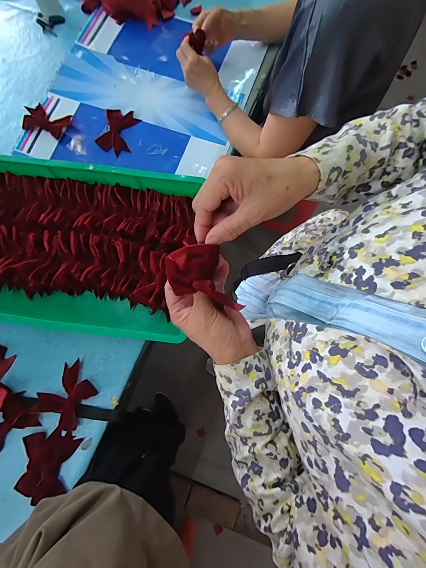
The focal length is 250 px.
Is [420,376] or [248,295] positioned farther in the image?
[248,295]

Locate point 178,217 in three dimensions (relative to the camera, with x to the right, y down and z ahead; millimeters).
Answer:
(-80, -155, 586)

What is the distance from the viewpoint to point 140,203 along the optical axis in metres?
0.60

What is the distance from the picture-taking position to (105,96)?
0.73 meters

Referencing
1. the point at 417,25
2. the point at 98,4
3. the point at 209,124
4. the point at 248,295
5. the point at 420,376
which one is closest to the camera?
the point at 420,376

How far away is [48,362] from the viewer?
56.9 cm

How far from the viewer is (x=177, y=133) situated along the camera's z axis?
0.69 m

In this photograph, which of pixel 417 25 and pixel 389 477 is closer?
pixel 389 477

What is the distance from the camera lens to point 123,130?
2.276 feet

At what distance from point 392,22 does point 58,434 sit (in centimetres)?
98.0

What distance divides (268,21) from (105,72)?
1.605 ft

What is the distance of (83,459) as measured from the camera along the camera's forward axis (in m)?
0.52

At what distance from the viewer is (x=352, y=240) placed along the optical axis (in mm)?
221

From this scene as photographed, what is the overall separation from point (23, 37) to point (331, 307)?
116.7 cm

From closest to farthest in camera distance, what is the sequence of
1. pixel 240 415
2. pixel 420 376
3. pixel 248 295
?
1. pixel 420 376
2. pixel 240 415
3. pixel 248 295

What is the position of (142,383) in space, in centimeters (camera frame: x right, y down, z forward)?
(-36.2, 50.7, 129.0)

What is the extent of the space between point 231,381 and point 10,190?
0.71m

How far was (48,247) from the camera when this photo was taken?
1.896 ft

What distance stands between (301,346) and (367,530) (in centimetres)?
11.7

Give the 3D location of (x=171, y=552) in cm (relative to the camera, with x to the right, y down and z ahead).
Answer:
(-6.5, 42.8, 40.3)

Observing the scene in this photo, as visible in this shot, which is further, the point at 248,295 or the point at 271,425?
the point at 248,295

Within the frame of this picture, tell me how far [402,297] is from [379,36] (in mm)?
500

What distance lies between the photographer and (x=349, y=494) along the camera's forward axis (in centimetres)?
16.9
